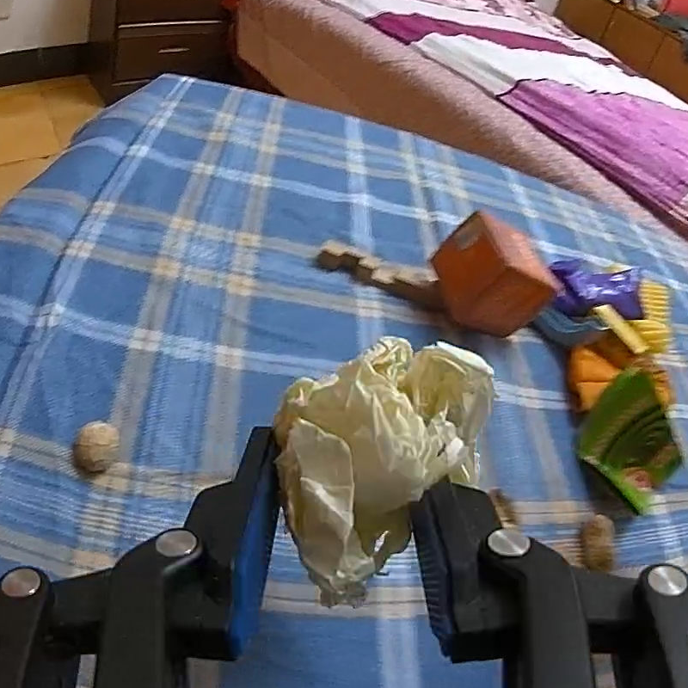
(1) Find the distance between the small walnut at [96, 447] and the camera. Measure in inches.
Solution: ~6.7 in
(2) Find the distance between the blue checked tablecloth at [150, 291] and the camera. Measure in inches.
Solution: ~9.5 in
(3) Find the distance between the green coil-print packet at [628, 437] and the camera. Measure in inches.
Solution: ~9.3 in
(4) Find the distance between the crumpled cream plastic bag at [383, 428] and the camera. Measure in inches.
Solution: ~3.7 in
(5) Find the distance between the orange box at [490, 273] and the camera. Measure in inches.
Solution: ~10.0 in
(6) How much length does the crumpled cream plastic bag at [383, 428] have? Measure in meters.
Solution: ~0.052 m
